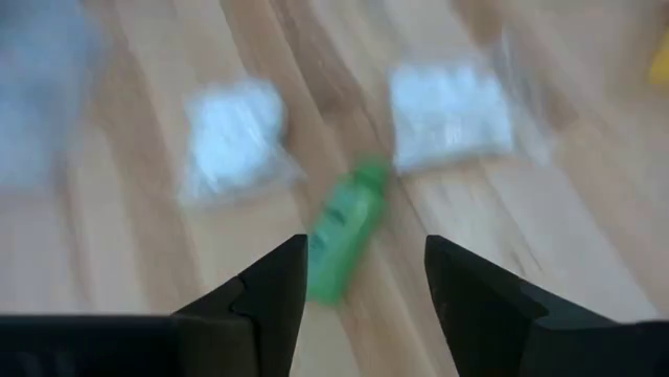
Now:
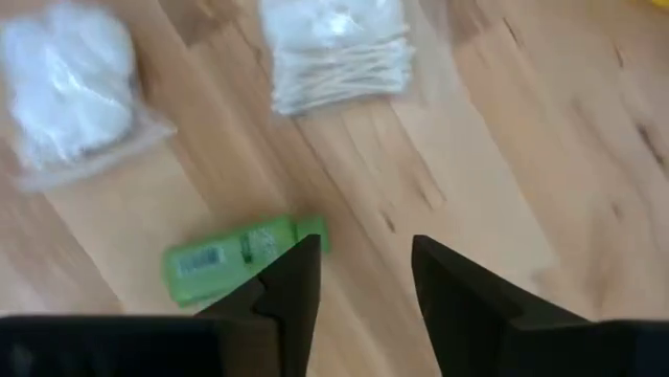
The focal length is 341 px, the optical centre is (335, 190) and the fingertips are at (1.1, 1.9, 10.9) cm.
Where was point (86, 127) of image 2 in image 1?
[237, 162]
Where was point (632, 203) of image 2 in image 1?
out of view
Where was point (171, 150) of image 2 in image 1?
[293, 194]
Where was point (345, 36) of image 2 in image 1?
[459, 110]
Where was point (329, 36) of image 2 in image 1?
[446, 109]
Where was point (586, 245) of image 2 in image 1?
out of view
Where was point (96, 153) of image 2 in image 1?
[237, 183]
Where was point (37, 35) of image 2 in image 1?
[225, 102]
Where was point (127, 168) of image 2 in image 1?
[255, 201]
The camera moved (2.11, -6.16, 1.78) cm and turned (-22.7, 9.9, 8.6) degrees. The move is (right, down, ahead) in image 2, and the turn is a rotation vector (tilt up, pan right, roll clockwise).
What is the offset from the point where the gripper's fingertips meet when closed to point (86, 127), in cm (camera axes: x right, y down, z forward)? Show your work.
In image 1: (237, 162)
Lens distortion: small
With the camera's turn undone = (237, 162) rotated by (22.7, -9.9, -8.6) degrees = (137, 30)
Parallax in y = 30 - 127 = -97 px
Pixels from centre = 30 - 190 = -160 px
Depth = (focal length * move down - pixels from centre * move ahead) / parallax = (341 * (-6.16) - (-160) * 1.78) / (-97) = (-2100.56 - (-284.8)) / (-97) = -1815.76 / (-97) = 18.7 cm
Right of the camera: about -13.8 cm
Down from the camera: about -3.5 cm
Offset = (right, down, depth) - fingertips = (-13.8, -3.5, 18.7) - (1.1, 1.9, 10.9) = (-14.9, -5.4, 7.8) cm
Between the fingers? no
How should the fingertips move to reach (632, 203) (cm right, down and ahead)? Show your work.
In image 1: out of view, so can't triangulate
Depth: about 20.5 cm
Right of the camera: about 18.1 cm
Down from the camera: about 0.8 cm
Offset = (right, down, depth) - fingertips = (18.1, 0.8, 20.5) - (1.1, 1.9, 10.9) = (17.0, -1.1, 9.6) cm
Between the fingers? no
